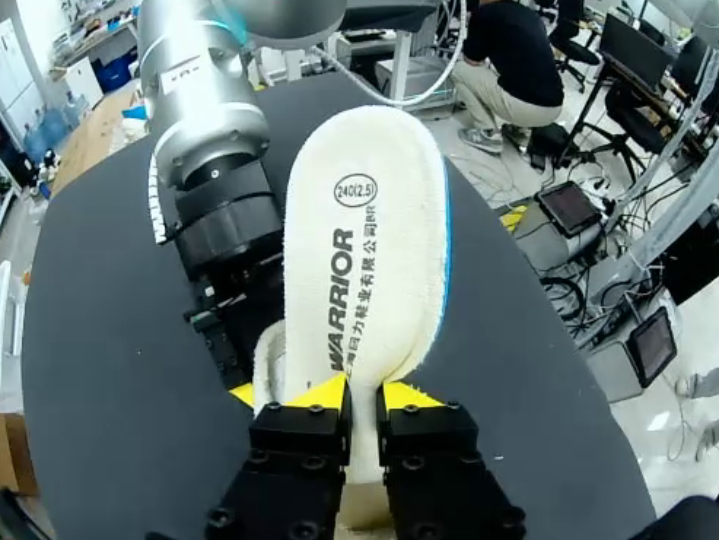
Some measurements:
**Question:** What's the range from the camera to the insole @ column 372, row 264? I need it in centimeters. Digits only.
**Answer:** 9.5

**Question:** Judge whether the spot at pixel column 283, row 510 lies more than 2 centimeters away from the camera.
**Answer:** yes

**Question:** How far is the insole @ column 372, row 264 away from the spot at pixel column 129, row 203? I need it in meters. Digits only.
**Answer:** 0.435

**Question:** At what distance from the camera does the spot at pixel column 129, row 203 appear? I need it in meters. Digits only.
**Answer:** 0.350

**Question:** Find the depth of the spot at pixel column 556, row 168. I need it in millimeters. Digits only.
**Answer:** 1536

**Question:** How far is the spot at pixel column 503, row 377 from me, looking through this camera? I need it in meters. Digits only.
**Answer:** 0.244

